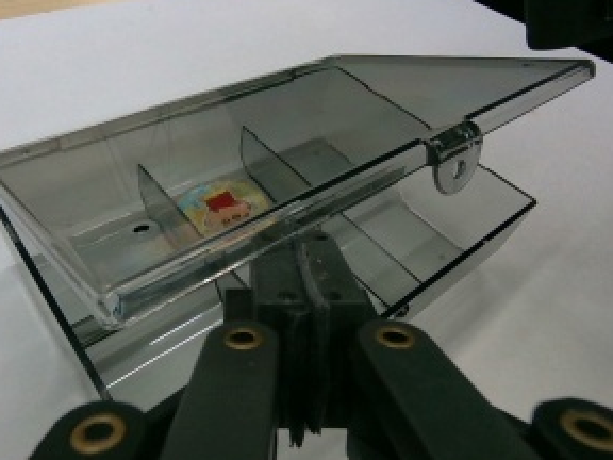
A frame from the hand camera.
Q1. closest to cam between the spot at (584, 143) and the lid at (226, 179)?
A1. Pretty sure it's the lid at (226, 179).

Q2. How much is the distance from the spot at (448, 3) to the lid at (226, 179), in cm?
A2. About 40.1cm.

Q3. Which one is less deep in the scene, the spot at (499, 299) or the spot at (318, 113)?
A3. The spot at (499, 299) is the nearer one.

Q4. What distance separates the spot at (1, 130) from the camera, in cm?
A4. Looks like 22.8cm.

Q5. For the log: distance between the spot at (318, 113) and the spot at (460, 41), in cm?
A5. That's roughly 24.5cm.

